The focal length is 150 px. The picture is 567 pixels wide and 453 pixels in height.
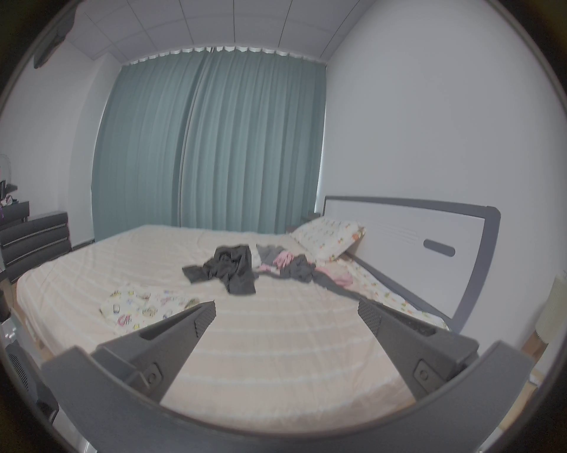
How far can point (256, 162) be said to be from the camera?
1.695 m

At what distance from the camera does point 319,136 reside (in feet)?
5.790

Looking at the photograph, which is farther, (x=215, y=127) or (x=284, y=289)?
(x=215, y=127)

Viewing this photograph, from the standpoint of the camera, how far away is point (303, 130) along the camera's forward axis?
1720 millimetres

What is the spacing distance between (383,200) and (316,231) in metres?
0.589

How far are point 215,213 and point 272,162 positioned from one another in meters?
0.902

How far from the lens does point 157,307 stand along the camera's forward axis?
1.143ft

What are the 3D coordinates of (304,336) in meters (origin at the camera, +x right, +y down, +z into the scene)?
(0.060, 0.314, 0.378)

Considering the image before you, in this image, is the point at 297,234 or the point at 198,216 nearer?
the point at 297,234

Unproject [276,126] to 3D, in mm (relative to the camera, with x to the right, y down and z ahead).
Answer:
(-76, -1219, 1640)

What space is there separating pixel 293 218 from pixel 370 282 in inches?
54.49

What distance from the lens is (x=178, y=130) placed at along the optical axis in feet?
4.648

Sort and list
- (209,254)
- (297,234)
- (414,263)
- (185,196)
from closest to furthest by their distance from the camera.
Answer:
(414,263) < (209,254) < (297,234) < (185,196)

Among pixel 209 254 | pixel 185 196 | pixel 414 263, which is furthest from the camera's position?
pixel 185 196

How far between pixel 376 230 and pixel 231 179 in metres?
1.546

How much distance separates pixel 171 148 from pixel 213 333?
6.606 feet

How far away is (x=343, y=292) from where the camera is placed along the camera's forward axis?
0.607m

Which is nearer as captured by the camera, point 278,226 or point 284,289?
point 284,289

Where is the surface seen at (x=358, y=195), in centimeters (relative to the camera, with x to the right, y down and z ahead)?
(57.0, -24.4, 108.2)

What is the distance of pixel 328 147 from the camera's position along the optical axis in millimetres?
1630

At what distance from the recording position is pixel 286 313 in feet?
1.551

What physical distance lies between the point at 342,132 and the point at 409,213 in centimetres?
112.3

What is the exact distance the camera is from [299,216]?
78.51 inches
